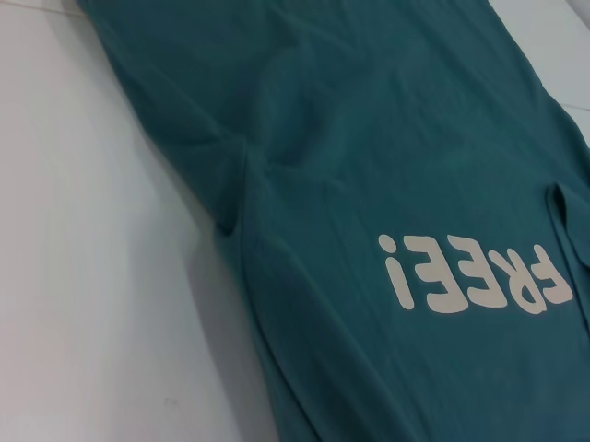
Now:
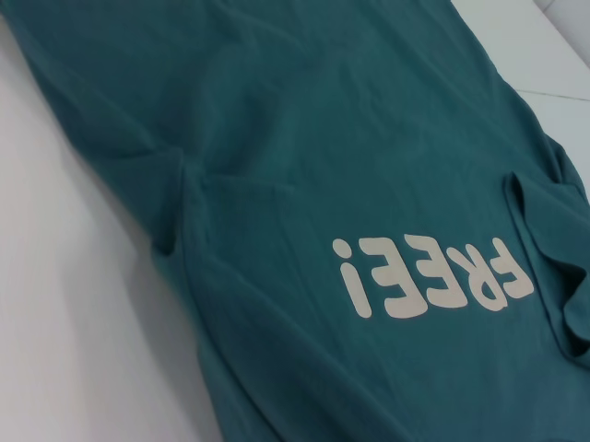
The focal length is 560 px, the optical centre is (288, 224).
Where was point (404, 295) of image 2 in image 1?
[445, 291]
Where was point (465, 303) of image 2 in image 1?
[504, 304]
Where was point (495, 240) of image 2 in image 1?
[536, 247]
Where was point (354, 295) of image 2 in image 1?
[398, 287]
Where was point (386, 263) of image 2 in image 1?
[429, 261]
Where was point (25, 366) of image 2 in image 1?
[102, 325]
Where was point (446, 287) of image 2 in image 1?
[487, 288]
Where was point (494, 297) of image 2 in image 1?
[533, 301]
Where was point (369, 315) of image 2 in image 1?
[411, 307]
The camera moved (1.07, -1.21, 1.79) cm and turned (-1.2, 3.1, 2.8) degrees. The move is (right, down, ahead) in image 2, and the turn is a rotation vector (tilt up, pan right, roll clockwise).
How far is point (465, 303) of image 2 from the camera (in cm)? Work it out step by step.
In image 1: (504, 304)
Lens distortion: small
Corrected for the turn = (504, 304) rotated by (1.2, -3.1, -2.8) degrees = (473, 281)
Parallax in y = 281 - 303 = -22 px
Pixels from centre = 281 - 224 = 57 px
Depth = (focal length * move down - pixels from centre * move ahead) / parallax = (560 * (-1.21) - 57 * 1.79) / (-22) = (-677.6 - 102.03) / (-22) = -779.63 / (-22) = 35.4 cm
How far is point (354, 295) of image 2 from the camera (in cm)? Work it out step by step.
In image 1: (398, 287)
Lens distortion: small
Corrected for the turn = (398, 287) rotated by (1.2, -3.1, -2.8) degrees = (369, 270)
Parallax in y = 270 - 295 = -25 px
Pixels from centre = 270 - 224 = 46 px
Depth = (focal length * move down - pixels from centre * move ahead) / parallax = (560 * (-1.21) - 46 * 1.79) / (-25) = (-677.6 - 82.34) / (-25) = -759.94 / (-25) = 30.4 cm
